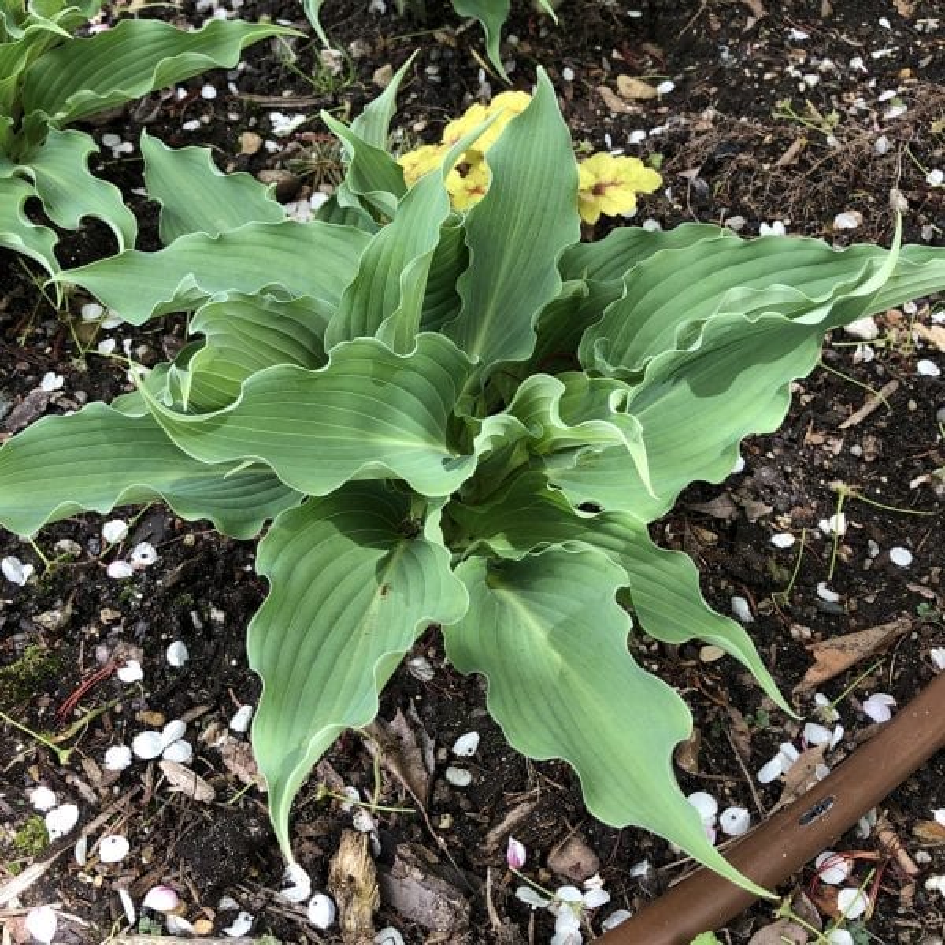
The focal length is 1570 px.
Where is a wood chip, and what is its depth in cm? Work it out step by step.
Position in the image: (849, 651)
Edges: (794, 687), (911, 621)
Span in pixels = √((911 - 794)² + (687 - 621)²) = 134 px
Actual span ≈ 5.2 cm
Depth = focal length · actual span / span in pixels = 1570 · 5.2 / 134 = 60.9 cm
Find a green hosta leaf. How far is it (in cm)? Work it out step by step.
Position in the image: (336, 624)
Edges: (276, 835), (389, 489)
Span in pixels = √((389 - 276)² + (835 - 489)²) = 364 px
Actual span ≈ 11.6 cm
Depth = focal length · actual span / span in pixels = 1570 · 11.6 / 364 = 50.0 cm
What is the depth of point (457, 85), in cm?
75.6
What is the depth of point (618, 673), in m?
0.493
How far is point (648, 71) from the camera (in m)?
0.772
